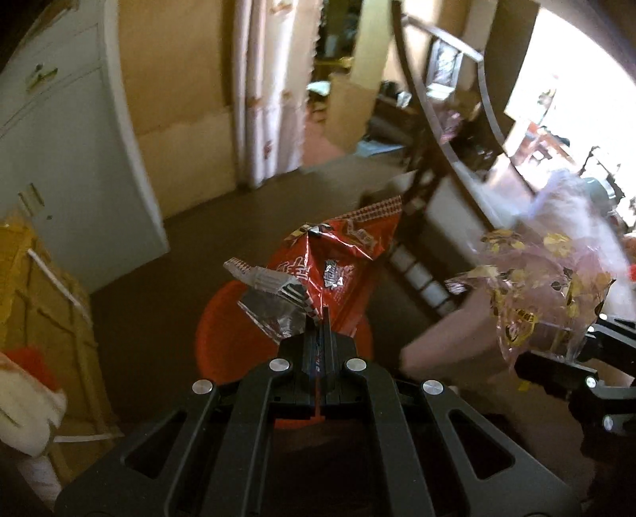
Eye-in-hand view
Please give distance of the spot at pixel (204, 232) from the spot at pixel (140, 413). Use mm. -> 880 millimeters
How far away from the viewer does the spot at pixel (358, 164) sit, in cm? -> 174 centimeters
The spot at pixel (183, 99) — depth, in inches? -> 33 inches
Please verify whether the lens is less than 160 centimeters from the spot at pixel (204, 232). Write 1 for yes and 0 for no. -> 1
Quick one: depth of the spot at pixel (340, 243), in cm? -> 12 centimeters
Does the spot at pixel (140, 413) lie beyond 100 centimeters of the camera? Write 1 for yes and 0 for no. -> 0
